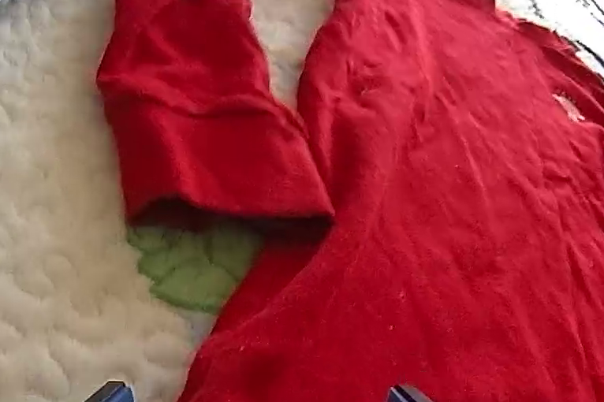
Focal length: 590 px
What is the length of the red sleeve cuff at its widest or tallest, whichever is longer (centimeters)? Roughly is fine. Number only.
8
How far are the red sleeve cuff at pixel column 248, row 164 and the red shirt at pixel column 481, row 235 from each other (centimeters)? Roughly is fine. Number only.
14
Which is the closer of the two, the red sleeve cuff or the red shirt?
red sleeve cuff
